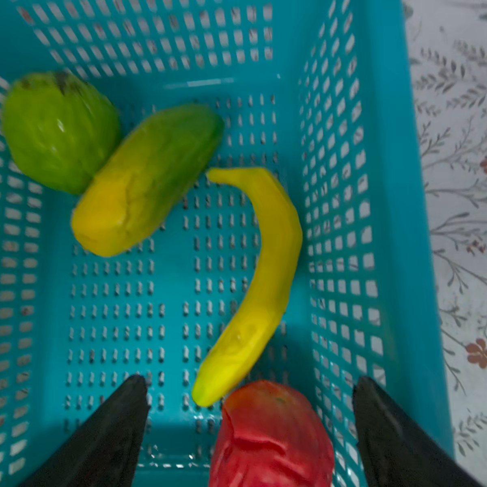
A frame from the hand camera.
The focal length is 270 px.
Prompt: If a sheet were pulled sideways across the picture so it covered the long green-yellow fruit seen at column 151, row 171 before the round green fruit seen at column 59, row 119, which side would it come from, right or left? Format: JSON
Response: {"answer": "right"}

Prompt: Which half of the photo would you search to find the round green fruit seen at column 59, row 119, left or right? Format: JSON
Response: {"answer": "left"}

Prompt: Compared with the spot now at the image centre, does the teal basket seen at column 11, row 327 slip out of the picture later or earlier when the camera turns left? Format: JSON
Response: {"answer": "later"}

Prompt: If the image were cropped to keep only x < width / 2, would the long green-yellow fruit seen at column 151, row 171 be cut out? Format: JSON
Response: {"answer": "no"}

